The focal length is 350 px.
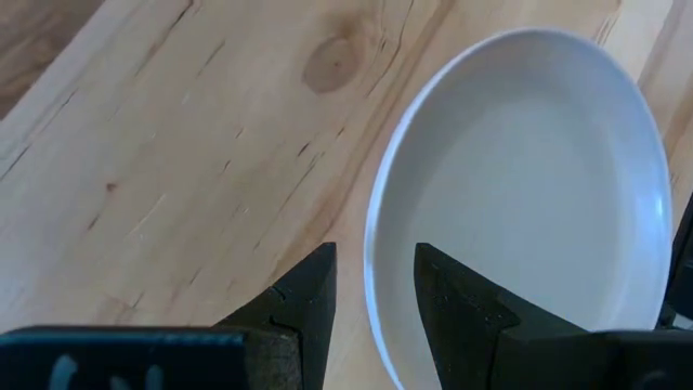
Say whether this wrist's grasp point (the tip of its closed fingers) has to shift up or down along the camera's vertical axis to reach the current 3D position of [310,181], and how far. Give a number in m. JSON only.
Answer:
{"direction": "up", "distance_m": 0.025}

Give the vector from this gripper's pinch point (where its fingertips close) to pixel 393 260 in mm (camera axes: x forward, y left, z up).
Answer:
(36, -8, -7)

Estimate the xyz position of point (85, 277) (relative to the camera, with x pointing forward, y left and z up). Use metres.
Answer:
(0.104, 0.079, -0.024)

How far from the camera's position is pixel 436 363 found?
88 millimetres

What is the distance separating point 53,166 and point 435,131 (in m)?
0.132

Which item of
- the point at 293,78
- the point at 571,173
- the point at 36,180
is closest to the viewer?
the point at 36,180

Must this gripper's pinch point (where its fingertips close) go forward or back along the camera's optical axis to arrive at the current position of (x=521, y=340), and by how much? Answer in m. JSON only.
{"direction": "back", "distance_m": 0.055}

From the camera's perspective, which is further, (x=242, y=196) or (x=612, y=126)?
(x=612, y=126)

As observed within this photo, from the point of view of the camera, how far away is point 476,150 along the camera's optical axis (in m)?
0.160

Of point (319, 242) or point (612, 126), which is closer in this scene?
point (319, 242)

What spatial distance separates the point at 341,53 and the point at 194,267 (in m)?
0.094

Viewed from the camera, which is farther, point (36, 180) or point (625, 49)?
point (625, 49)

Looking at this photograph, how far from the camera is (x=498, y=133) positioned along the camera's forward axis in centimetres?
16.5

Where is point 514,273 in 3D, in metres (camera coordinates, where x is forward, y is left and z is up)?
(0.174, -0.083, -0.038)

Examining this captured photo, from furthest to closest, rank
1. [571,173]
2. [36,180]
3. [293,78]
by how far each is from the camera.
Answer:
[571,173] → [293,78] → [36,180]

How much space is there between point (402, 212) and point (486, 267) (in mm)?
55

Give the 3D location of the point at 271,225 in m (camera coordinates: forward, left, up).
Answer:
(0.126, 0.028, -0.010)

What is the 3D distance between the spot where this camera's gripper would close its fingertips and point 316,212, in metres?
0.035

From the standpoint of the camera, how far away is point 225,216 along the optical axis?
0.119m

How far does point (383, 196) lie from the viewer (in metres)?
0.126

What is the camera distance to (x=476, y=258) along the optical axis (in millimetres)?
164

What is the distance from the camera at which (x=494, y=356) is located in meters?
0.062

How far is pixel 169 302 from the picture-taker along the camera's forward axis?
4.46 inches

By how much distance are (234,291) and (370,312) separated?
4.9 centimetres

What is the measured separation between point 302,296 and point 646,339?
5.2cm

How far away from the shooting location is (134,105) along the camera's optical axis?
4.21 inches

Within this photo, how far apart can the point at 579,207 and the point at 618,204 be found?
3.2 cm
